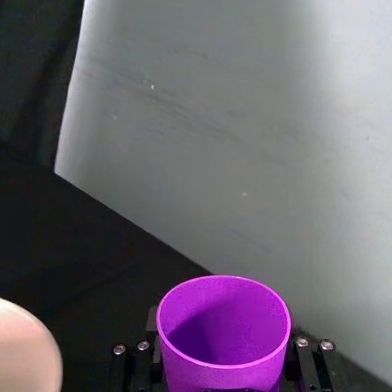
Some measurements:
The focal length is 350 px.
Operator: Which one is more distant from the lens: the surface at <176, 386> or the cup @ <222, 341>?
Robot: The cup @ <222, 341> sits farther back.
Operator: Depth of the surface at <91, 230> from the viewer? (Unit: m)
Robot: That's 0.506 m.
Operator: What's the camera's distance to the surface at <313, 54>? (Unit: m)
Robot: The surface at <313, 54> sits about 0.672 m away.
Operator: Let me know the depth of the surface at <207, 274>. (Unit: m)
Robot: About 0.502 m from the camera.
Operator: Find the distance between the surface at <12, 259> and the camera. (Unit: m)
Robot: It's 0.397 m away.
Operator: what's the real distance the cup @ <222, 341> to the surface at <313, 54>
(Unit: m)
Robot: That's roughly 0.651 m.
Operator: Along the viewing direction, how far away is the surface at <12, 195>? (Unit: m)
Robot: Around 0.518 m.
